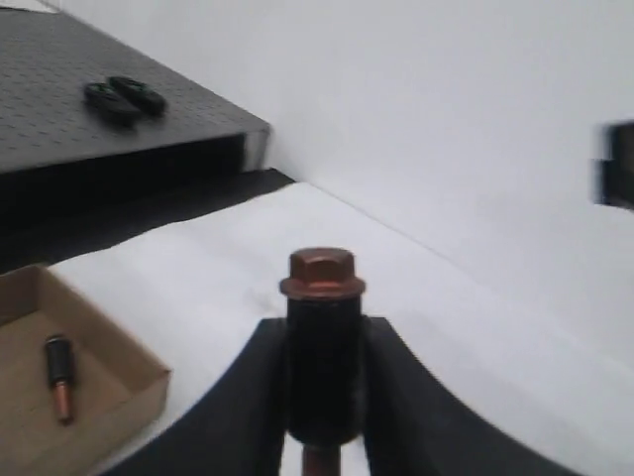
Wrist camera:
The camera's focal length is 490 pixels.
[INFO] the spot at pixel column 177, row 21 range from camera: 80 centimeters
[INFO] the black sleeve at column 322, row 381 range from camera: 10 centimeters
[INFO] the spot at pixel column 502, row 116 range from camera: 57 centimeters
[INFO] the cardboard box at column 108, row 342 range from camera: 37 centimeters
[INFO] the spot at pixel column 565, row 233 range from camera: 57 centimeters
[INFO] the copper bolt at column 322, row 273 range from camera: 11 centimeters
